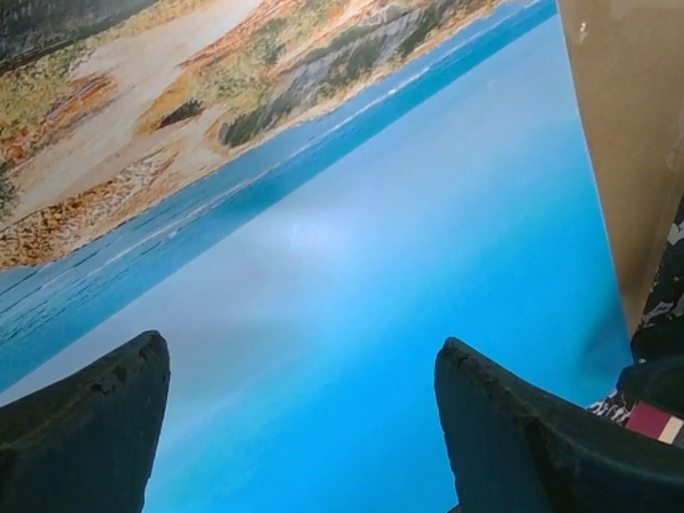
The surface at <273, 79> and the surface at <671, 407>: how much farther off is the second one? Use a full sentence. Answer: The difference in camera distance, the surface at <671, 407> minus the surface at <273, 79>, is 9 cm.
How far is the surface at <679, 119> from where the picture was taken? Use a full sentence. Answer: The depth of the surface at <679, 119> is 25 cm.
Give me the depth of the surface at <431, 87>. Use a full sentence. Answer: Relative to the camera, the surface at <431, 87> sits at a depth of 19 cm.
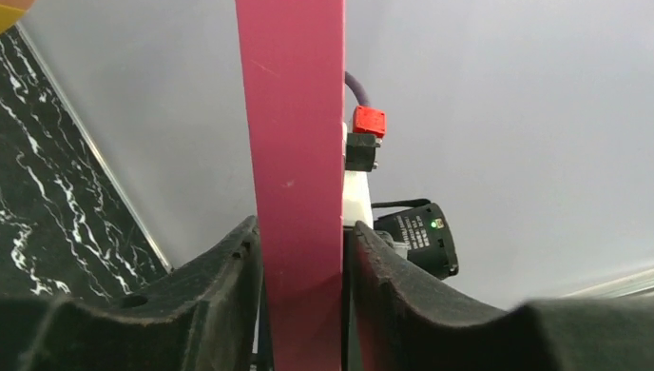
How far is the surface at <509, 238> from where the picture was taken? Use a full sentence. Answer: The depth of the surface at <509, 238> is 79 cm.
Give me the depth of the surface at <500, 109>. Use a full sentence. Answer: Relative to the camera, the surface at <500, 109> sits at a depth of 71 cm.
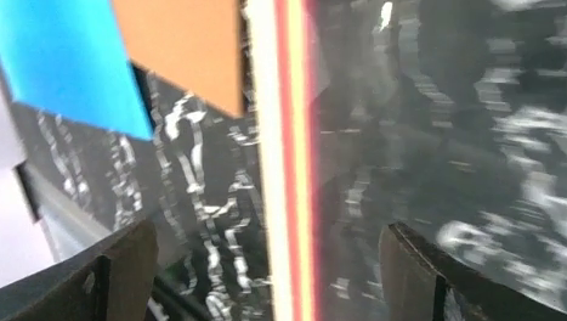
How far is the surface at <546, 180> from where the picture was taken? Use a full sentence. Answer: The depth of the surface at <546, 180> is 19 cm.
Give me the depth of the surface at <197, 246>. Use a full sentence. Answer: Relative to the camera, the surface at <197, 246> sits at a depth of 42 cm.
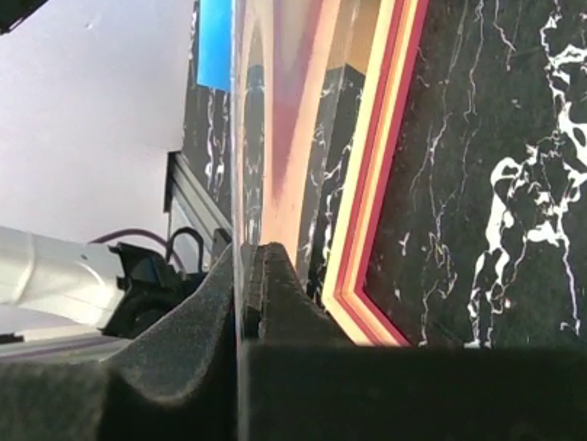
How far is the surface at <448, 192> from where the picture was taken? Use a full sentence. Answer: The depth of the surface at <448, 192> is 37 cm.
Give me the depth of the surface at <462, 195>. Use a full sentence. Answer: Relative to the camera, the surface at <462, 195> sits at a depth of 35 cm.
